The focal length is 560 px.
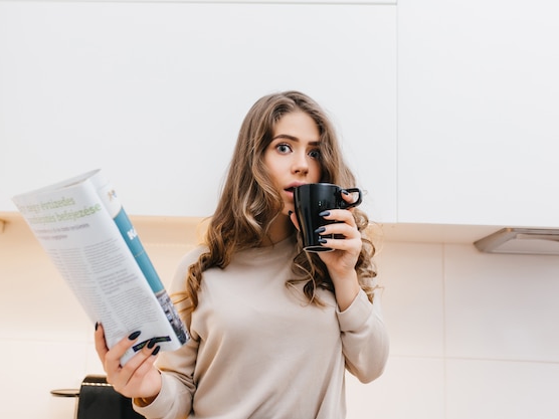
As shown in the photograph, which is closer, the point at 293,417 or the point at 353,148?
the point at 293,417

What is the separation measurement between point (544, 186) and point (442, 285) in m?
0.39

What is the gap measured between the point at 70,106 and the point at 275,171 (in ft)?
1.64

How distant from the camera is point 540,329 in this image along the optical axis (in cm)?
137

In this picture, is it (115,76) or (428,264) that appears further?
(428,264)

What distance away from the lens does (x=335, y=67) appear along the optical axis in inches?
46.4

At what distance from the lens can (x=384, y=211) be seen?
3.69 feet

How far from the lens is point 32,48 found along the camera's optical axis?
1218 mm

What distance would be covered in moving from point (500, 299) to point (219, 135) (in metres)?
0.80

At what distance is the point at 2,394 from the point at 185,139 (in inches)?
32.2

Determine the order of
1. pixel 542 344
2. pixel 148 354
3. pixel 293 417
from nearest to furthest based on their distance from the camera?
1. pixel 148 354
2. pixel 293 417
3. pixel 542 344

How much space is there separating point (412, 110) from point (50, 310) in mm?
1010

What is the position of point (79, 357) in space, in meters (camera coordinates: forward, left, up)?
(1.40, 0.50, -0.37)

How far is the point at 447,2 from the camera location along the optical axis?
3.90 ft

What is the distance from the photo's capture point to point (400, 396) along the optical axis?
1.35 meters

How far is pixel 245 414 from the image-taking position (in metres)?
0.90

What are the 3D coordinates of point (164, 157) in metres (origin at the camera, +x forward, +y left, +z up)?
(1.16, 0.24, 0.11)

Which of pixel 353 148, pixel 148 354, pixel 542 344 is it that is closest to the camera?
pixel 148 354

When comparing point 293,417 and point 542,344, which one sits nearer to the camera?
point 293,417

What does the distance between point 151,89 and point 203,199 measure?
262 millimetres

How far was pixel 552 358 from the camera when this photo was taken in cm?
136

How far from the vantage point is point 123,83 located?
1.19 metres

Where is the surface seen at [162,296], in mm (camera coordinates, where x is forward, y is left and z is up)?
(687, 143, -107)
